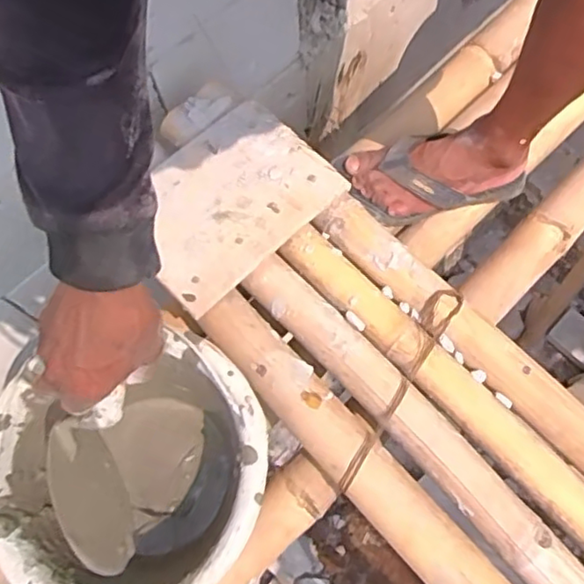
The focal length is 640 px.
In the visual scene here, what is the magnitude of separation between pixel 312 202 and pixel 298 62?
41.1 cm

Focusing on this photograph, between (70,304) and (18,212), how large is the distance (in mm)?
447

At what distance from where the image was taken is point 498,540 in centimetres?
63.2

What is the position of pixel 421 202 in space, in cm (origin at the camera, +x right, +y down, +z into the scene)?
(16.6, -11.4, 80.2)

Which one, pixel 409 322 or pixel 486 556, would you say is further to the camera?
pixel 409 322

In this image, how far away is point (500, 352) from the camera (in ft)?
2.247

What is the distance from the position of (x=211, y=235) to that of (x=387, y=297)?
21.0 centimetres

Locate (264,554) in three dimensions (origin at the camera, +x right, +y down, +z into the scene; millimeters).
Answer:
(-29, 277, 685)

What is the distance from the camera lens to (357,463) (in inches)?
25.40

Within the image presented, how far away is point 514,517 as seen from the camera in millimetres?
626

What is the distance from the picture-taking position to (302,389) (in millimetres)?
666

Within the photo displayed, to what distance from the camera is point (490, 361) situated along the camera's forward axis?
68.5 cm

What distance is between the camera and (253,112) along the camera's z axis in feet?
2.560

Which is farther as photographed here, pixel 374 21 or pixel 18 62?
pixel 374 21

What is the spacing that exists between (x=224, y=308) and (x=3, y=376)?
0.537m

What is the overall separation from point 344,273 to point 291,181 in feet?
0.407

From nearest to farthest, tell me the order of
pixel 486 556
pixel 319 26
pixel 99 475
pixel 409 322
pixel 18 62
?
1. pixel 18 62
2. pixel 99 475
3. pixel 486 556
4. pixel 409 322
5. pixel 319 26

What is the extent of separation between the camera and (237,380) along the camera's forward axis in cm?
59.8

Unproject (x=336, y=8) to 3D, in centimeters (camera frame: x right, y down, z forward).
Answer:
(7.3, -46.7, 103.2)

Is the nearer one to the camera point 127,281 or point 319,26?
point 127,281

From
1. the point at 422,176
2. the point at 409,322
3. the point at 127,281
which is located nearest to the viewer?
the point at 127,281

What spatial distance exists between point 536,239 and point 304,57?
0.512 meters

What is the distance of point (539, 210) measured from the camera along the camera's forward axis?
2.584ft
